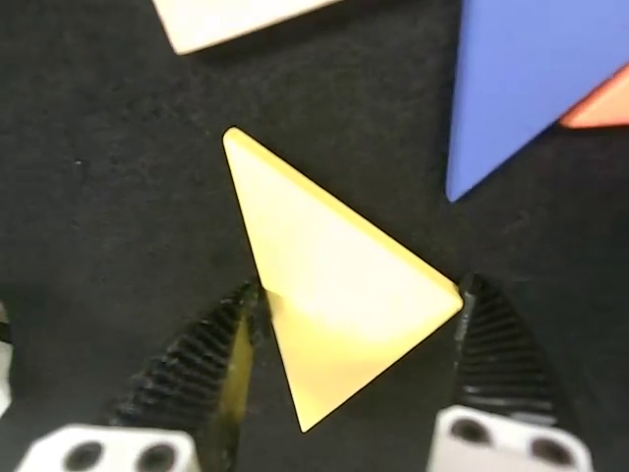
The point at (253, 411) is how far from the camera? No need to be exact.
The depth is 0.16 m.
Camera-to-yellow triangle @ (329, 256) range? No need to be exact.
0.12 m, roughly.
For this image, is the point at (509, 85) less than 0.05 m away from the camera? True or false?
False.
0.09 m: is the point at (395, 399) farther than that from the camera? True or false?
True.
What distance separates the point at (492, 362) from the camera? No need to be exact.
The point at (492, 362) sits about 0.09 m away.
is the point at (247, 338) further away than 0.15 m from cam
True or false?
False.
How far does the point at (470, 143) lie from the point of view of this shot? No need to be exact.
It's about 0.10 m away.
Please give distance of the point at (253, 411) from the yellow triangle @ (329, 256). No need to be exact.
It comes to 0.08 m.
